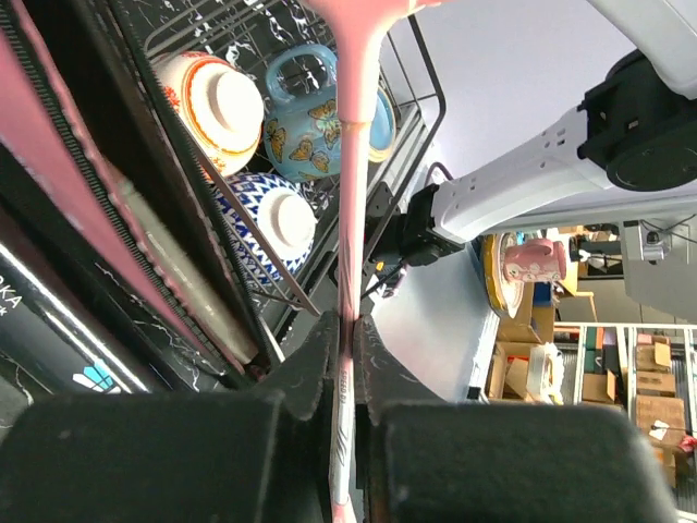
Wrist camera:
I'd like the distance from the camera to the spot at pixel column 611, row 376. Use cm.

Approx. 369.4 cm

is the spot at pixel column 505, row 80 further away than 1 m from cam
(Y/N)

N

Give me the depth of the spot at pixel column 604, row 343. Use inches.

Approx. 153.9 in

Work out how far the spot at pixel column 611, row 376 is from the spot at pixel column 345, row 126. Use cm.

Approx. 438.3 cm

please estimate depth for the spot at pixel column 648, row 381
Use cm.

Approx. 354.5 cm

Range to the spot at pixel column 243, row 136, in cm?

Approx. 35.9 cm

